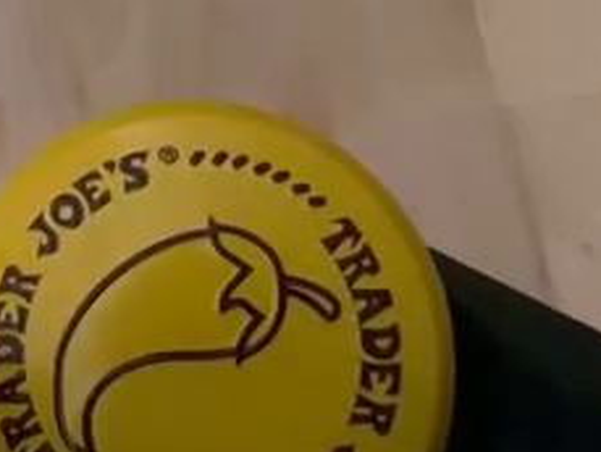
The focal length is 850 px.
Distance of the yellow-lidded jar at (x=198, y=348) from the lens? A rough figure will do. Answer: 76 mm
Estimate how far from the lens the surface at (x=463, y=98) is. A rough figure will do. Answer: 253 mm
how far the surface at (x=463, y=98) from the yellow-lidded jar at (x=198, y=348)
A rough figure will do. Answer: 191 mm
Does the surface at (x=371, y=345) appear deeper in the image than the surface at (x=11, y=64)? Answer: no
What depth does the camera see the surface at (x=237, y=327) at? A rough figure will do. Answer: 77 mm
Estimate the distance that separates the surface at (x=232, y=224) and the surface at (x=11, y=64). A rough figure will do. Answer: 177 mm
